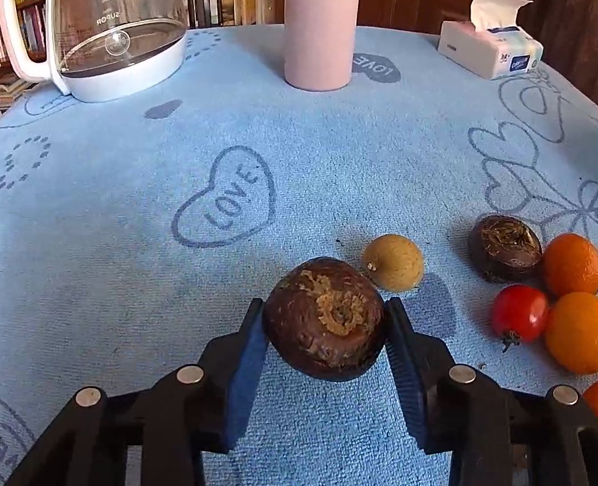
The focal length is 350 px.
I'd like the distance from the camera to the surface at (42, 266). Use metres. Somewhere near 0.164 metres.
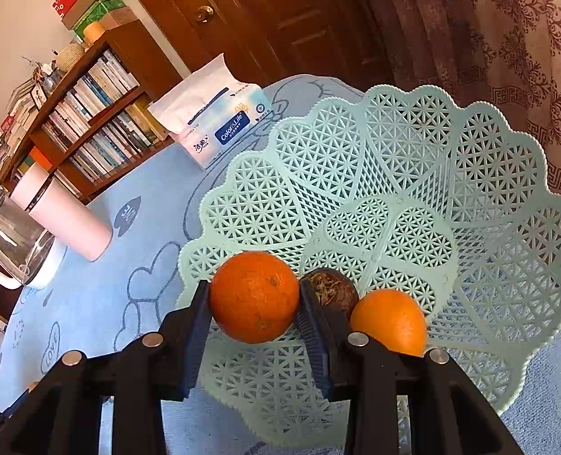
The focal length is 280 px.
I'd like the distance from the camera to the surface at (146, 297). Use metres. Somewhere near 0.236 metres.
